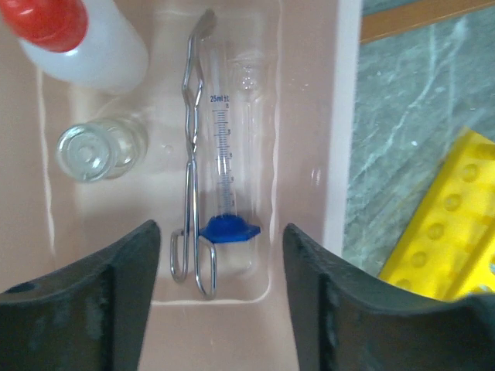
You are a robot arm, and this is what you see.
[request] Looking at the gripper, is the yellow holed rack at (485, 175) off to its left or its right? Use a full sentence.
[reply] To grasp the yellow holed rack at (485, 175), the jaws have to slide right.
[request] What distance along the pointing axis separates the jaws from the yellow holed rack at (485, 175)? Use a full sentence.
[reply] Measured along the approach axis, the fingertips are short of the yellow holed rack at (485, 175) by 127 millimeters.
